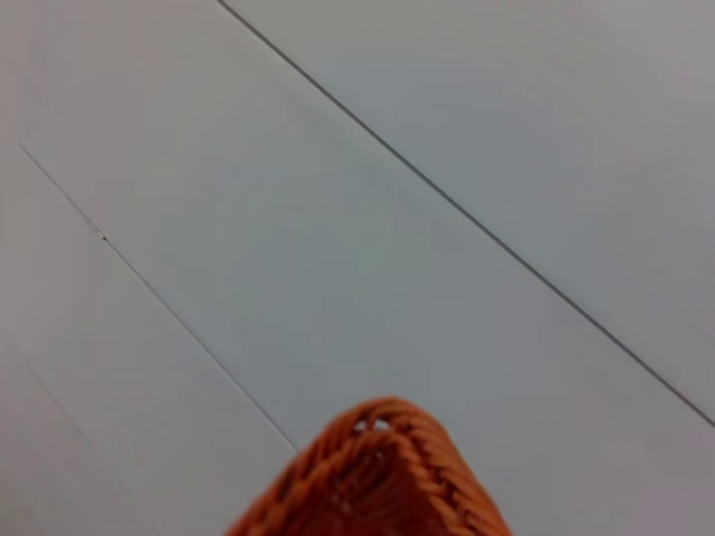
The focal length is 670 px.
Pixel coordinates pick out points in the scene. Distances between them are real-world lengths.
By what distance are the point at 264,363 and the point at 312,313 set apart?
9.3cm

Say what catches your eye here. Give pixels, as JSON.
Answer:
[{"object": "orange basket", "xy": [374, 486]}]

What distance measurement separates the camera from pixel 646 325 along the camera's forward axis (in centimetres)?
50.7

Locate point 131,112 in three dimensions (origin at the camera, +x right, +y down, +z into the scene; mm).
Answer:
(-254, -171, 742)

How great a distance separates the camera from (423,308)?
605mm

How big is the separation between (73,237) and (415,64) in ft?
1.65

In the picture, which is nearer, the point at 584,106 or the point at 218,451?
the point at 584,106

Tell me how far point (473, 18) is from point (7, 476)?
3.172ft

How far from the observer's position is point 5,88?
2.759 feet

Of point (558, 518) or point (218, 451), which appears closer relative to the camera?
point (558, 518)

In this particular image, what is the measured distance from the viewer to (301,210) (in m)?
0.65

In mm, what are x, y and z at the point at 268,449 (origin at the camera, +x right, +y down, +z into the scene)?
(-106, 198, 745)

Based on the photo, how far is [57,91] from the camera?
795 mm

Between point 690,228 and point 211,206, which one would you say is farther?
point 211,206

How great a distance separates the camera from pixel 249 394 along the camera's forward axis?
0.74 meters

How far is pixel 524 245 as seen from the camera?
1.779ft

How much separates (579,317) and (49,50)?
0.66 m

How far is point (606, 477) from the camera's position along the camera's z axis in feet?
1.81
